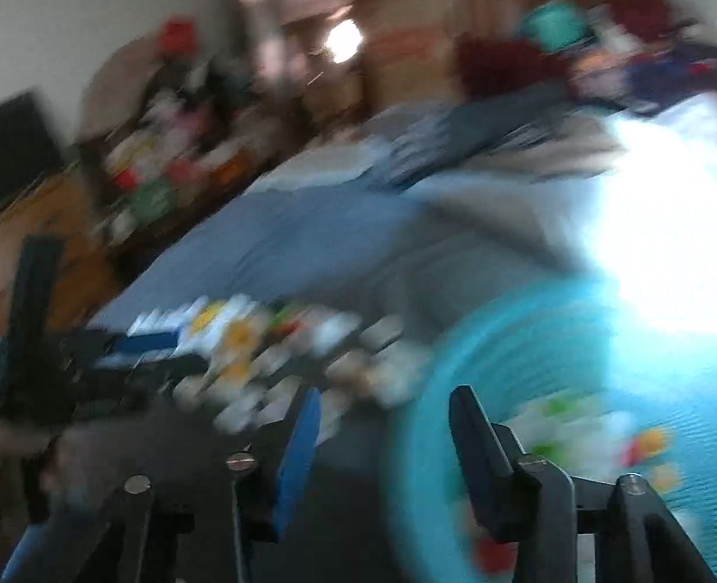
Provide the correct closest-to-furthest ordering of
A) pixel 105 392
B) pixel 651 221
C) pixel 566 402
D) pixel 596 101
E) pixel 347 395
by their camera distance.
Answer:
1. pixel 105 392
2. pixel 566 402
3. pixel 347 395
4. pixel 651 221
5. pixel 596 101

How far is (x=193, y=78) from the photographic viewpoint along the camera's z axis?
152.8 centimetres

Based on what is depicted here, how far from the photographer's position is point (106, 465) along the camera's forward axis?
300 mm

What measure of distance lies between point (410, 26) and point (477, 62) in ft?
1.297

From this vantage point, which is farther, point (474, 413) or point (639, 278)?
point (639, 278)

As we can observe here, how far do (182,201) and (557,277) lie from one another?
1.595 metres

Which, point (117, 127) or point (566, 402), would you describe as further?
point (117, 127)

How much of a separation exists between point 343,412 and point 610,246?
47.6 cm

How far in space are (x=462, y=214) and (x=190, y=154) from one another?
1476 millimetres

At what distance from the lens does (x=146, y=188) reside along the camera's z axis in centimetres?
139.1

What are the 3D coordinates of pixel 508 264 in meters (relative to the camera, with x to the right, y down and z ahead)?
(0.241, -0.044, 0.544)

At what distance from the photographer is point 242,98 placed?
6.335 ft

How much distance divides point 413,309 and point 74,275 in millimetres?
1210

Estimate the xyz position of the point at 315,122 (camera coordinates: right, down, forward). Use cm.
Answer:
(-42.0, -159.7, 311.3)

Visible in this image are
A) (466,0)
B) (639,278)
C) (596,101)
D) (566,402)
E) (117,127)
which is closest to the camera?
(566,402)

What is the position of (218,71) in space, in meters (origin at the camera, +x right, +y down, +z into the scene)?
(-0.841, -1.290, 1.711)

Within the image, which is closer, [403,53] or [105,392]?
[105,392]

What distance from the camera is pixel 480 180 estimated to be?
2.463ft

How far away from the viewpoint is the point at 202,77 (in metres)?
1.585

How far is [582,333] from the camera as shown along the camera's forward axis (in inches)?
11.95

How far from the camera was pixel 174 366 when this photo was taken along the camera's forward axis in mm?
233

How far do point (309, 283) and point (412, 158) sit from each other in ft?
1.489

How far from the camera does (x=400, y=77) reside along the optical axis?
153.9 centimetres
